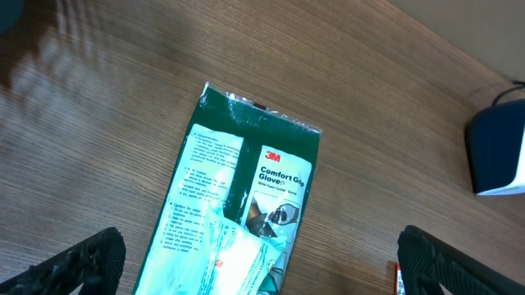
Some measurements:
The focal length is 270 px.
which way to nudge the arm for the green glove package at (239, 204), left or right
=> left
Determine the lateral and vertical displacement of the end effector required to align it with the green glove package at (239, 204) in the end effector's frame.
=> 2.5 centimetres to the left; 8.4 centimetres down
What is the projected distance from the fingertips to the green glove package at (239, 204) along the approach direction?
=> 13.0 centimetres
